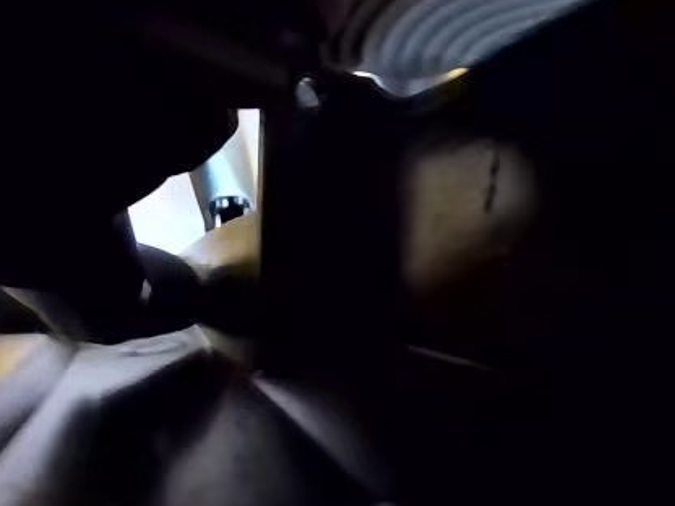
Determine the distance from the surface at column 425, row 140 to the surface at column 219, row 258. A rough figure will do.
Roughly 6 centimeters.

Quick check: how far is the surface at column 163, row 344 from the surface at column 232, row 472? A rough figure will do.
I'd say 5 centimeters.

Tell me the distance from the camera to the surface at column 425, row 140. A rough figure will do.
The camera is 10 centimeters from the surface at column 425, row 140.

